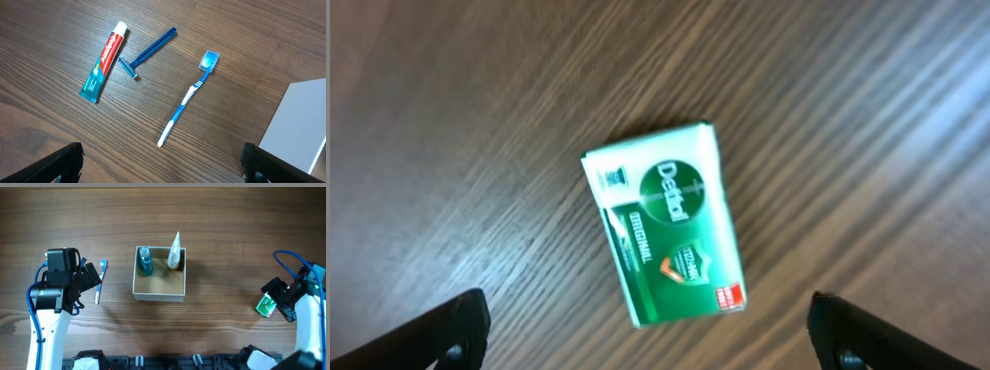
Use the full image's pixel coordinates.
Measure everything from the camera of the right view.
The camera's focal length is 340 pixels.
Which side of the fingers is the green soap box at (665, 237) on, and how far over, in m?
0.004 meters to the right.
how much further does the gripper need to advance to be level with the green soap box at (665, 237)
In m, please.
0.052 meters.
